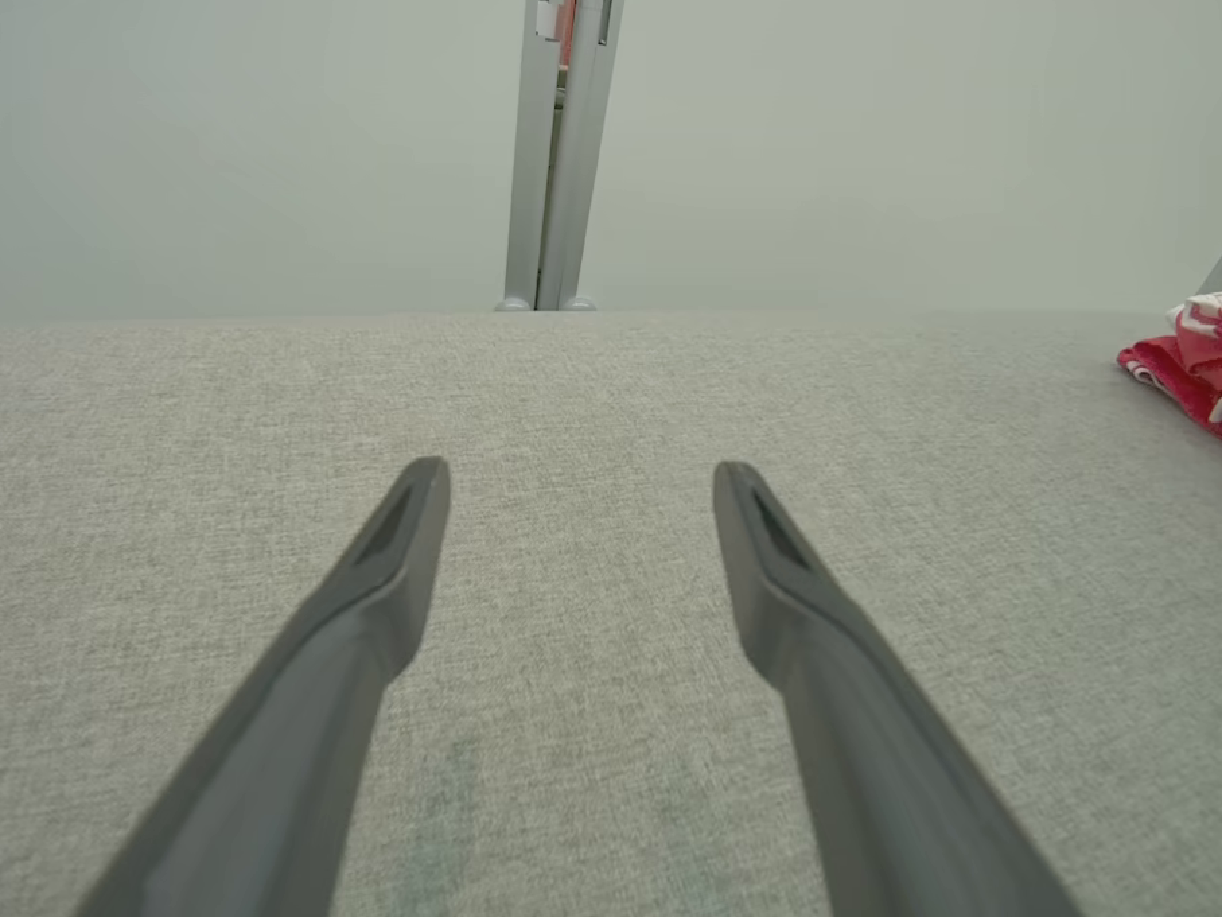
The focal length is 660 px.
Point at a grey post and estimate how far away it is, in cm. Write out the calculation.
Position in the image: (572, 146)
Edge pixels: (515, 142), (599, 150)
Size in pixels = sqrt((599 - 515)^2 + (150 - 142)^2) = 84 px
Physical size ≈ 7.7 cm
Depth = focal length * physical size / size in pixels = 660 * 7.7 / 84 = 60.5 cm
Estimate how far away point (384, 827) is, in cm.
13.0
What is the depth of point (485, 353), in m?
0.30
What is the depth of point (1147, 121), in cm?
72.0
